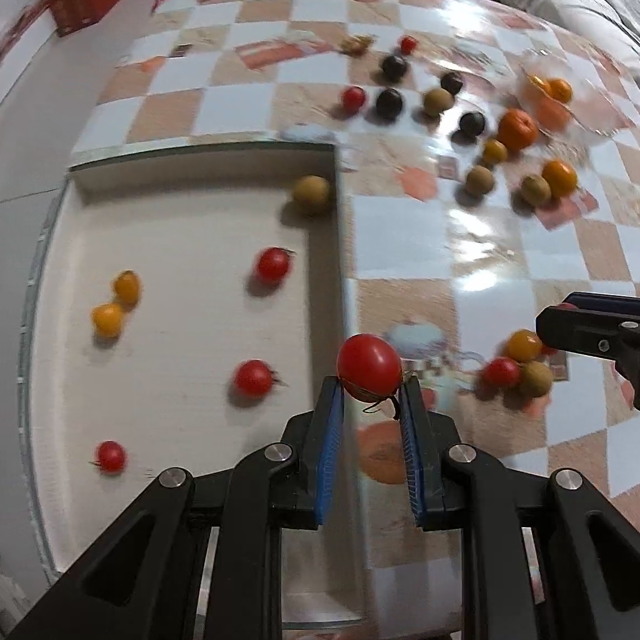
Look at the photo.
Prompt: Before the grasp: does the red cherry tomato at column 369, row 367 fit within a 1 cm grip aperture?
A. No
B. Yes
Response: A.

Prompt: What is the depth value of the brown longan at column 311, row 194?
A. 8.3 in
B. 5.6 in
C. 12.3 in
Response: A.

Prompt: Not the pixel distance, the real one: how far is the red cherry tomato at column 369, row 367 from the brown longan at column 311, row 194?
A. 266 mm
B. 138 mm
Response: B.

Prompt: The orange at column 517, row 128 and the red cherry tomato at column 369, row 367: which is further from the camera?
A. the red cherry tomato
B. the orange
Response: B.

